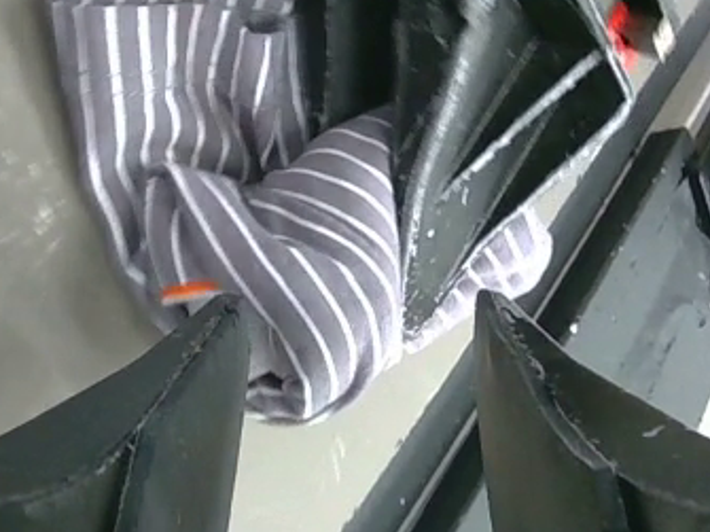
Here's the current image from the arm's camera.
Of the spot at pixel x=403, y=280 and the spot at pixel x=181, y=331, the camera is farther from the spot at pixel x=403, y=280.
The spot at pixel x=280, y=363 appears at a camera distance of 6.6 inches.
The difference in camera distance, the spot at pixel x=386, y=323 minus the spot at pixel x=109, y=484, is 4.1 inches.
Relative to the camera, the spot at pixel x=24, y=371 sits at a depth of 6.6 inches.
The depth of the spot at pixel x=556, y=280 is 13.4 inches.
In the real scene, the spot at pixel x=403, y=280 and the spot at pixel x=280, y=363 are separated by 1.4 inches, point to point.
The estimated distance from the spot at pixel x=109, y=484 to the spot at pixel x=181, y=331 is 2.0 inches.
